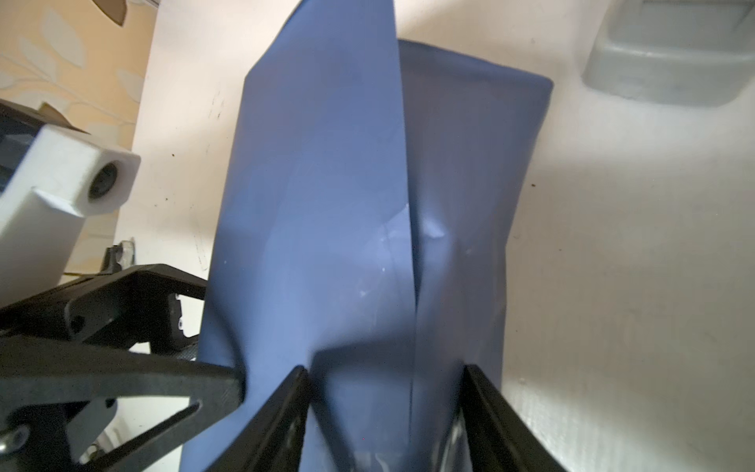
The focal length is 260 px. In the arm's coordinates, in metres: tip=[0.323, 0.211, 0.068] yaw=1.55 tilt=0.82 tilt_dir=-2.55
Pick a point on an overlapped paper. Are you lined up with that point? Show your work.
Overlapped paper: pixel (326, 204)
Spot straight below the gripper: (383, 382)
Gap right in the picture ≈ -0.009 m
Gap up in the picture ≈ 0.057 m
Picture right, in the arm's axes = (cos(yaw), sin(yaw)) = (cos(1.55), sin(1.55)) = (0.021, 1.000)
Picture up, in the arm's axes = (-sin(yaw), cos(yaw)) = (-1.000, 0.021)
Move = gap right × picture right + gap up × picture up = -0.009 × (0.021, 1.000) + 0.057 × (-1.000, 0.021) = (-0.057, -0.008) m
Target = tip + move = (0.323, 0.211) + (-0.057, -0.008) = (0.266, 0.203) m
Length of the move = √((-0.057)² + (-0.008)²) = 0.058 m
Lined up (within 0.02 m)? 0.058 ≥ 0.02, so no
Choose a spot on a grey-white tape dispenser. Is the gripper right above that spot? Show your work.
Grey-white tape dispenser: pixel (674, 53)
Spot straight below the gripper: (383, 382)
Gap right in the picture ≈ 0.096 m
Gap up in the picture ≈ 0.105 m
Picture right, in the arm's axes = (cos(yaw), sin(yaw)) = (cos(1.55), sin(1.55)) = (0.021, 1.000)
Picture up, in the arm's axes = (-sin(yaw), cos(yaw)) = (-1.000, 0.021)
Move = gap right × picture right + gap up × picture up = 0.096 × (0.021, 1.000) + 0.105 × (-1.000, 0.021) = (-0.103, 0.098) m
Target = tip + move = (0.323, 0.211) + (-0.103, 0.098) = (0.220, 0.309) m
Length of the move = √((-0.103)² + 0.098²) = 0.142 m
Lined up (within 0.02 m)? 0.142 ≥ 0.02, so no
